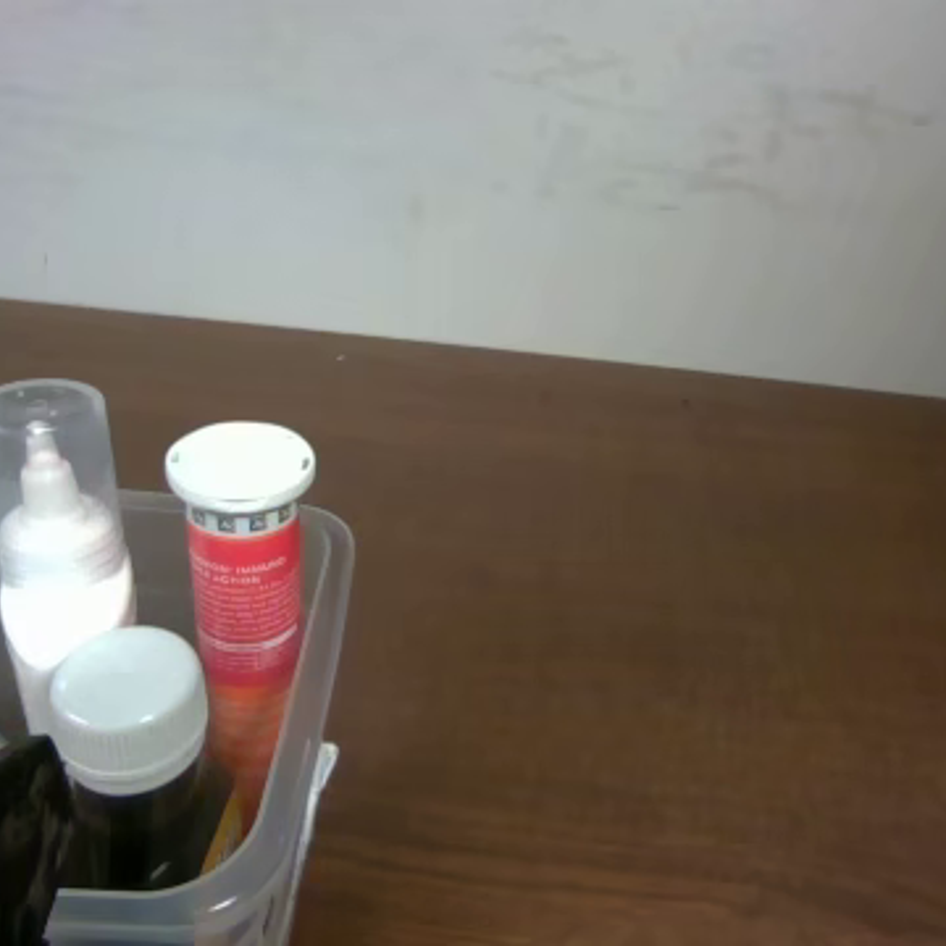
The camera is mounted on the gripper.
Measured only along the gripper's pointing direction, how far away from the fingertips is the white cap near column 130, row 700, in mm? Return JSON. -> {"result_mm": 63}
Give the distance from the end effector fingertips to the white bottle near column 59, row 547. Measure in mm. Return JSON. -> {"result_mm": 149}
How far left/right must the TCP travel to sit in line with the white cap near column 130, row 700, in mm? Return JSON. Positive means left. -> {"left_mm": 71}
